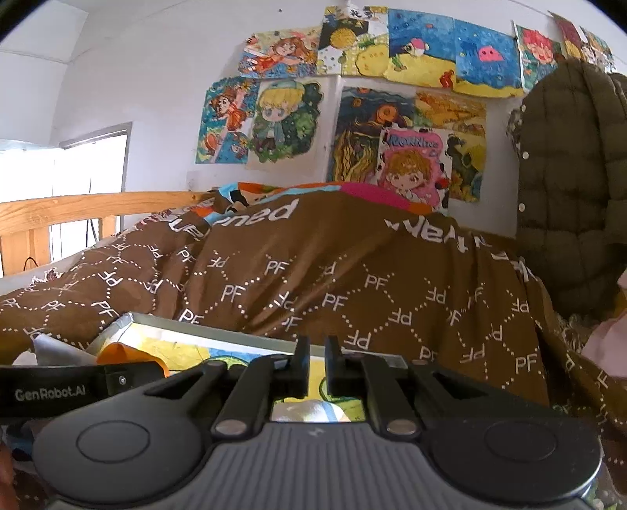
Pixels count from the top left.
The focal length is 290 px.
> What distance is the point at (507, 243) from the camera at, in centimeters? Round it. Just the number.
75
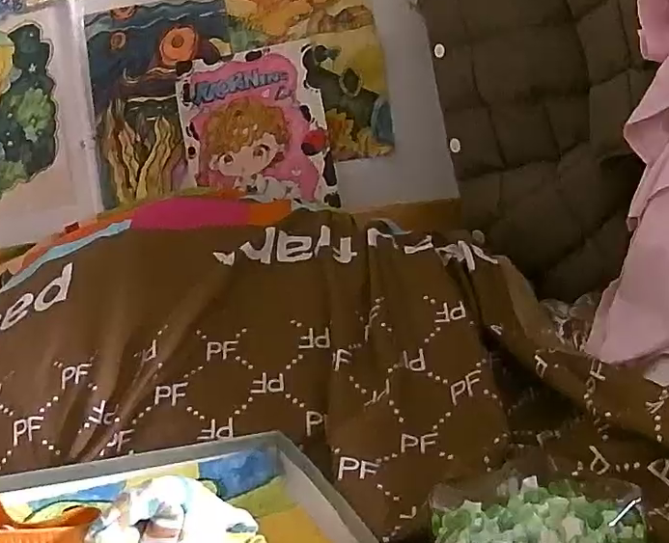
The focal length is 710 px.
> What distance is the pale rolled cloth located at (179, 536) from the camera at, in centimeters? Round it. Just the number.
42
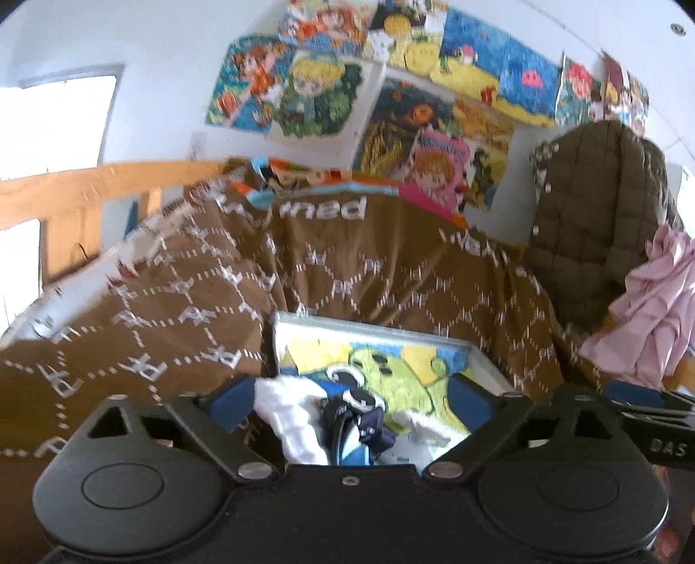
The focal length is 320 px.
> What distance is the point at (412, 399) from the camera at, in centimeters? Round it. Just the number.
41
